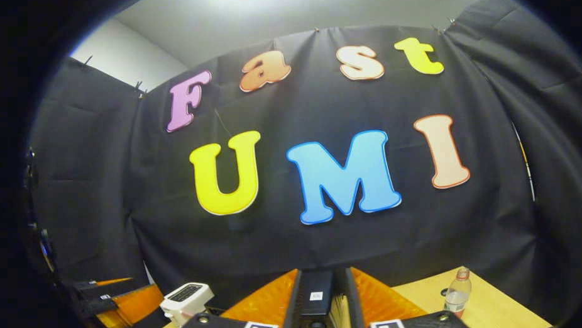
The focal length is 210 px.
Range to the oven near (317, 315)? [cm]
The camera is 30.6 cm from the oven near (317, 315).
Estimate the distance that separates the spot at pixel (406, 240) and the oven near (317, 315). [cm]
Around 43.3 cm.
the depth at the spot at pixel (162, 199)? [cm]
Close to 69.0 cm.
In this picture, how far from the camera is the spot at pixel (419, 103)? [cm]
Close to 63.0 cm.
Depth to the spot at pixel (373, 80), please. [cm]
69.2 cm.
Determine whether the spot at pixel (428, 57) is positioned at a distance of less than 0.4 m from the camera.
No
